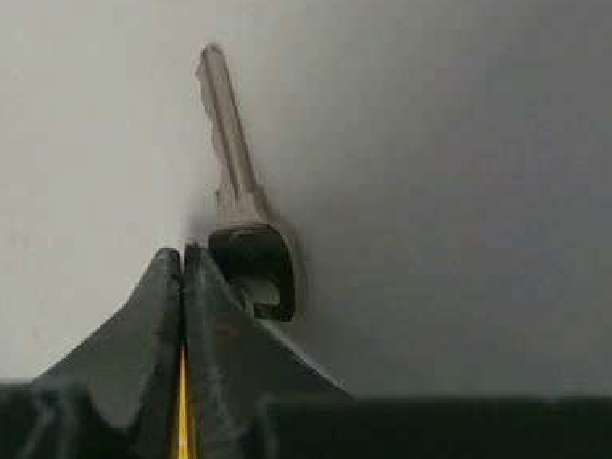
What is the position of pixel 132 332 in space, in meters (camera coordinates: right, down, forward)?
(-0.024, 0.014, 0.093)

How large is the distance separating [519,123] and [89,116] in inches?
4.29

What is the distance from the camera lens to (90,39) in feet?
0.511

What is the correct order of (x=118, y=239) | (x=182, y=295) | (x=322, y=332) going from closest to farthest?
(x=182, y=295) < (x=322, y=332) < (x=118, y=239)

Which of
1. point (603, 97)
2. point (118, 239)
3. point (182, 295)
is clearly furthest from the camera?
point (118, 239)

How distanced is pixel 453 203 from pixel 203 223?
6.0 cm

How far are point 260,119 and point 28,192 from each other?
10.9 cm

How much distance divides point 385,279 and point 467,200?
0.022m

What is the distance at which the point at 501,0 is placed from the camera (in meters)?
0.091

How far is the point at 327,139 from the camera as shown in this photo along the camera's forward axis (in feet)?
0.385

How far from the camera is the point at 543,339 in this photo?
0.103 metres

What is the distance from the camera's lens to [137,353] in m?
0.086

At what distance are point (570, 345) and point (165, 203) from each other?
0.088 metres

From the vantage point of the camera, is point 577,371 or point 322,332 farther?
point 322,332

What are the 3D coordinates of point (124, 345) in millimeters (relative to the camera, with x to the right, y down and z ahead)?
(-23, 15, 88)

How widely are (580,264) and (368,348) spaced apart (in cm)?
4.2

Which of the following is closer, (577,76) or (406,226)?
(577,76)

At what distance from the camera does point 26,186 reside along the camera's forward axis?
0.204 metres

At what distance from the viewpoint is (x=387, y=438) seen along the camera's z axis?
33 mm

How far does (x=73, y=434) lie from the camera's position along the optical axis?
0.032 metres

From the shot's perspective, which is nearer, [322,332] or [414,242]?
[414,242]

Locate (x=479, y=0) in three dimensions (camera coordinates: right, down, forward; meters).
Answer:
(0.022, -0.030, 0.093)

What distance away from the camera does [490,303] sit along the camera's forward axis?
0.350ft
